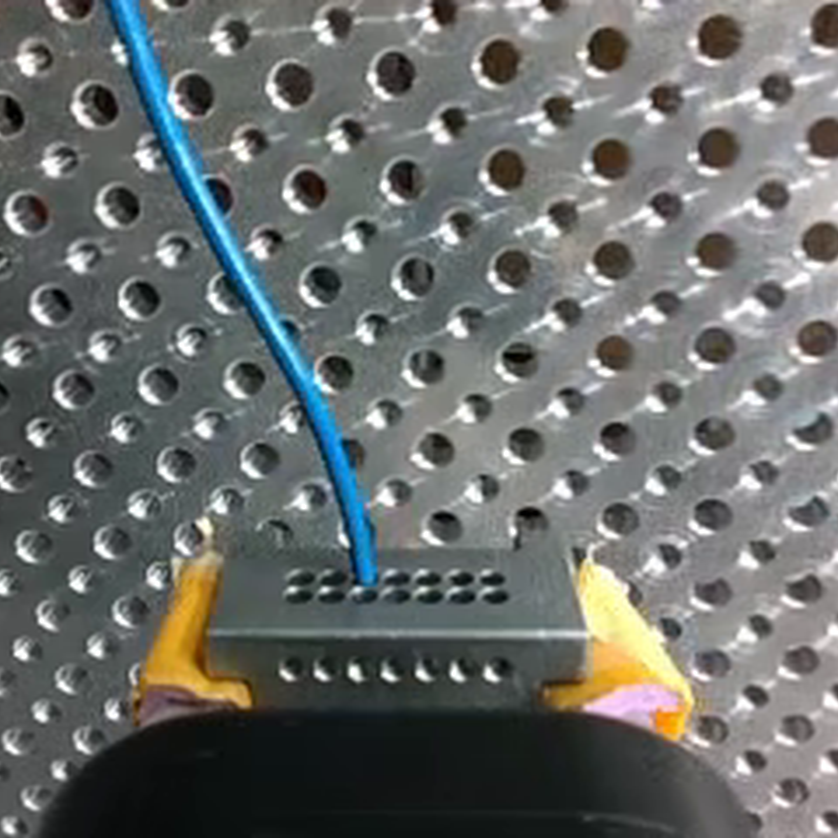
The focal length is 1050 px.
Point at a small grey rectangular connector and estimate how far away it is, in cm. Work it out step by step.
Position in the image: (462, 637)
Opposite edges: (211, 622), (584, 627)
Span in pixels = √((584 − 211)² + (627 − 622)²) = 373 px
Actual span ≈ 4.3 cm
Depth = focal length × actual span ÷ span in pixels = 1050 × 4.3 ÷ 373 = 12.1 cm
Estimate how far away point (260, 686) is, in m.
0.123
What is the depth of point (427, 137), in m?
0.207
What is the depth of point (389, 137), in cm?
20.8
